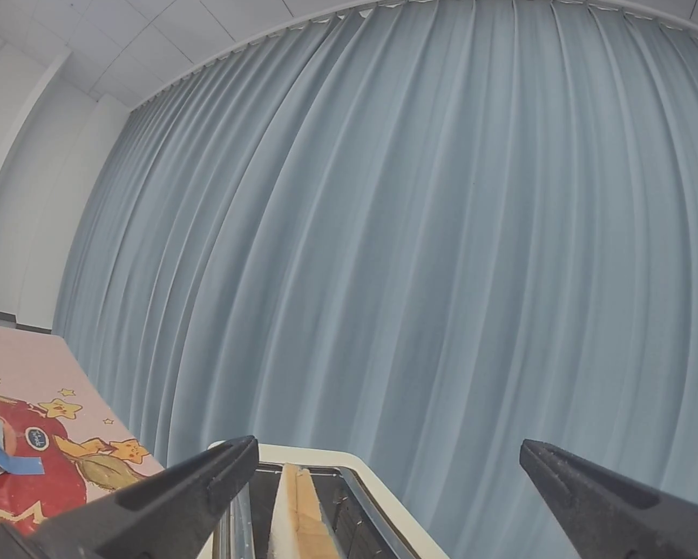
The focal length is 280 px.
In terms of distance to the camera, between the point at column 171, row 526 and the point at column 281, row 346 the larger belongs to the point at column 281, row 346.
In the depth comparison of the point at column 616, row 494 and the point at column 283, row 164, the closer one is the point at column 616, row 494.
The range from the camera to the point at column 241, row 233 is 108.8 cm.
The point at column 496, row 168 appears at a camera distance of 73.5 cm.
The 3D distance between the point at column 283, row 164 and the point at column 171, row 526 comes to 124.0 cm.
Measured in 3D, the distance from the point at column 526, row 519 to the point at column 496, row 168 is 97.7 cm.
The point at column 616, row 494 and the point at column 241, row 233 are 118.3 cm apart.
From where the picture was taken, the point at column 526, row 519 is about 45.9 cm away.
